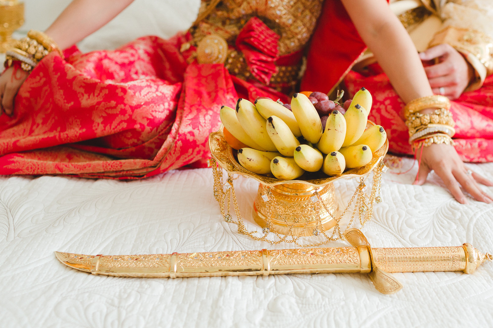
distance camera to the gold offering stand at (294, 198) (cm) = 75.5
distance camera to the bunch of yellow banana (cm) = 74.0
distance camera to the gold arm cuff at (426, 104) (cm) = 91.7
distance camera to the spot at (194, 106) (cm) = 96.1
